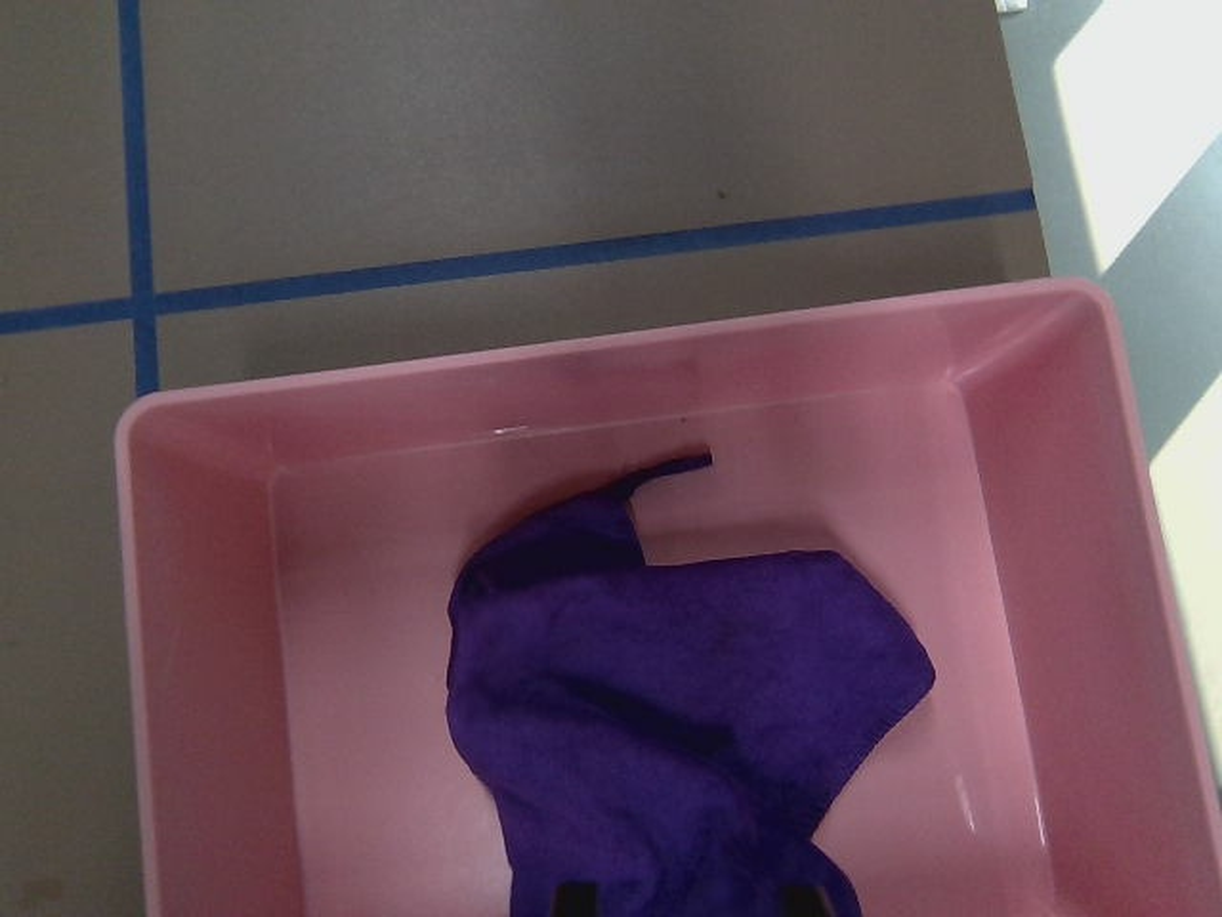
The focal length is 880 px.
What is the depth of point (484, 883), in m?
0.354
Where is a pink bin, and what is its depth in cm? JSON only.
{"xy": [191, 633], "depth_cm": 29.7}
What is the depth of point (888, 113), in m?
0.403
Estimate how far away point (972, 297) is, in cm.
28.4
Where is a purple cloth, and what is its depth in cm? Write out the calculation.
Position in the image: (688, 707)
Endpoints: (447, 686), (930, 686)
Apparent size = 930 - 447 = 483 px
True size ≈ 19.1 cm
Depth = focal length · true size / apparent size = 880 · 19.1 / 483 = 34.8 cm
